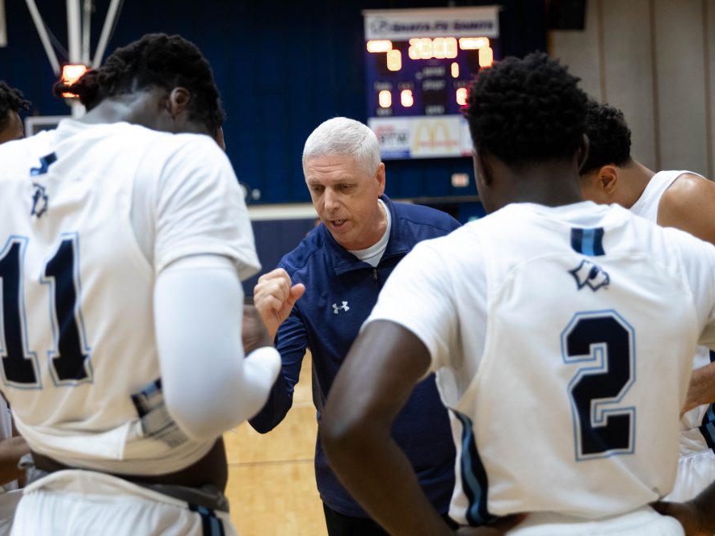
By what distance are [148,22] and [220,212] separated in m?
11.8

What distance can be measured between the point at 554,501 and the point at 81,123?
1.10m

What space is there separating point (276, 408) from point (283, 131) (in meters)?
10.4

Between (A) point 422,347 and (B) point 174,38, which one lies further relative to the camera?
(B) point 174,38

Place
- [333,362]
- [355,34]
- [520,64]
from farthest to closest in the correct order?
[355,34]
[333,362]
[520,64]

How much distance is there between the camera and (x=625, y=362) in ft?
4.75

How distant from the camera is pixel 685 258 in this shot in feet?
5.03

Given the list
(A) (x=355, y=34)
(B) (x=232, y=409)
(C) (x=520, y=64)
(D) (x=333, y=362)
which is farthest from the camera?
(A) (x=355, y=34)

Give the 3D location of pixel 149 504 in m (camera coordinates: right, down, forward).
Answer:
(-0.37, 0.42, 1.45)

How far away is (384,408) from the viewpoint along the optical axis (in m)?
1.35

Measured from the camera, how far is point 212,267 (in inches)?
51.5

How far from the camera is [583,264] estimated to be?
144cm

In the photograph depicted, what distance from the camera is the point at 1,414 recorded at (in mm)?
2038

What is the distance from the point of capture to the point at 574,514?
144 cm

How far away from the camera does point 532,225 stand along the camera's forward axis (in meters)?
1.45

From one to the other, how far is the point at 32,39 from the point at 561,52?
26.6 ft

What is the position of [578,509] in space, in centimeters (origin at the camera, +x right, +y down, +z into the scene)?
(38, 42, 142)

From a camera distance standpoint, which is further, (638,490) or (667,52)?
(667,52)

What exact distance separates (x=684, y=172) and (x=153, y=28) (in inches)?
427

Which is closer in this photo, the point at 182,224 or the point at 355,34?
the point at 182,224

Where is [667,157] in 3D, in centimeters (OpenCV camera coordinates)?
(490, -174, 1308)

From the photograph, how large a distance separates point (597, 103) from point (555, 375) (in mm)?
1528

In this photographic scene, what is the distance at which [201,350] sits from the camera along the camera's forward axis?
1278 mm
